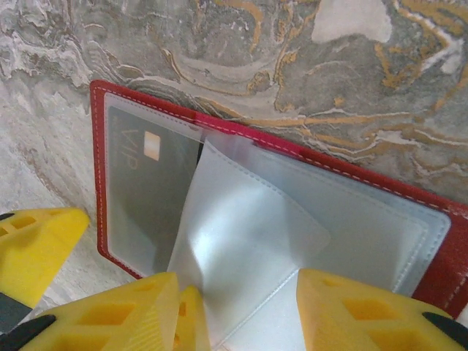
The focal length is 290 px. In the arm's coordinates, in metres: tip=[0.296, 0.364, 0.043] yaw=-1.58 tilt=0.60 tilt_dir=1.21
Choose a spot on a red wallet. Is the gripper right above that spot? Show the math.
Red wallet: pixel (442, 288)
Where the gripper would land: (262, 260)
Error right in the image: about 0.056 m
Error up in the image: about 0.003 m
Image right, in the arm's axes = (cos(yaw), sin(yaw)) = (cos(-1.58), sin(-1.58)) = (-0.009, -1.000)
Image up, in the arm's axes = (-sin(yaw), cos(yaw)) = (1.000, -0.009)
Move = error right * image right + error up * image up = 0.056 * (-0.009, -1.000) + 0.003 * (1.000, -0.009) = (0.002, -0.056) m
Goal = tip + move = (0.296, 0.364) + (0.002, -0.056) = (0.298, 0.308) m
Distance to move = sqrt(0.002^2 + (-0.056)^2) = 0.056 m
Lined up (within 0.02 m)? 0.056 >= 0.02, so no
